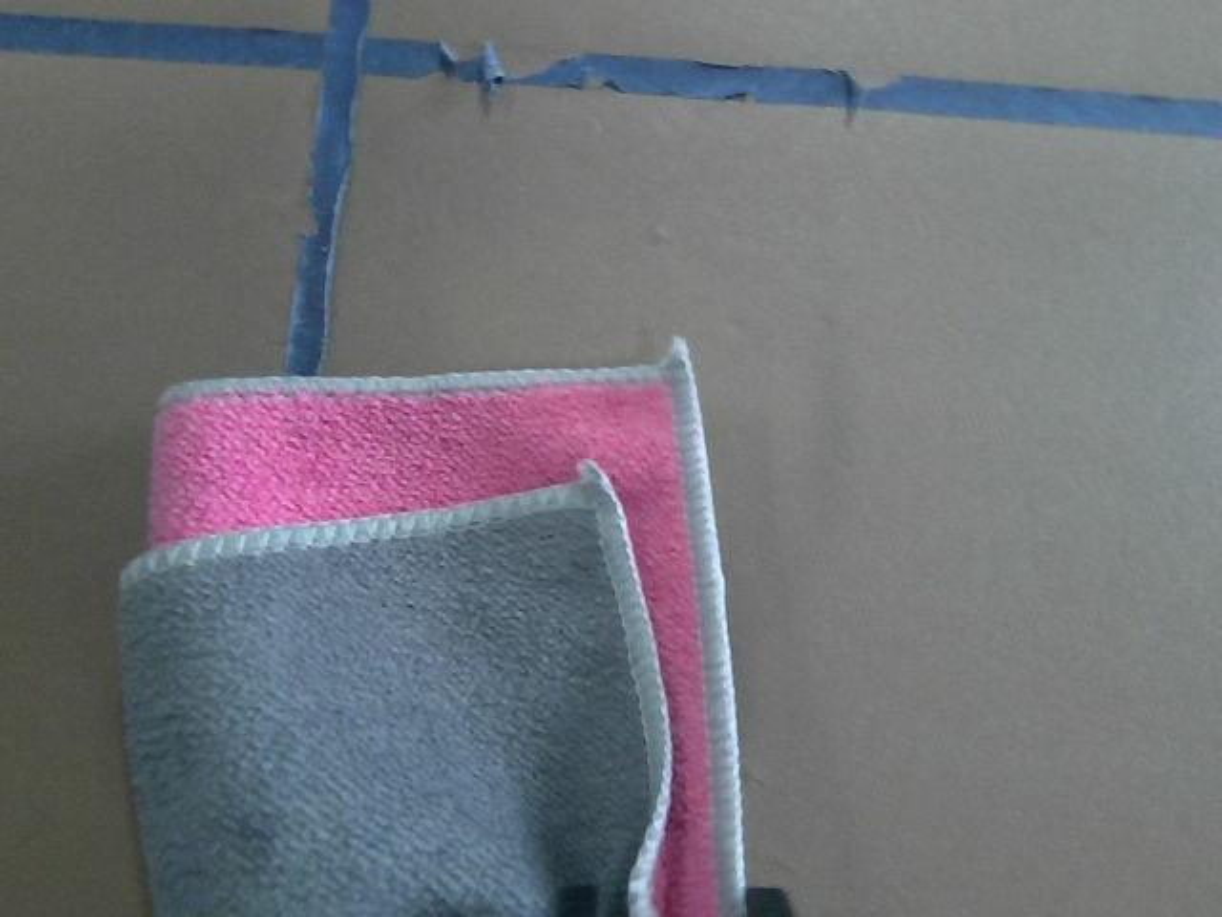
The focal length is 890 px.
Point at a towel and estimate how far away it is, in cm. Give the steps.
Location: (396, 715)
Opposite edges: (132, 771), (659, 683)
Size in pixels = √((659 - 132)² + (771 - 683)²) = 534 px
Actual size ≈ 10.6 cm
Distance = focal length · actual size / size in pixels = 890 · 10.6 / 534 = 17.7 cm
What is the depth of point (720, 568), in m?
0.196
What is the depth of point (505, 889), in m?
0.171
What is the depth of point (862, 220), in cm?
21.8
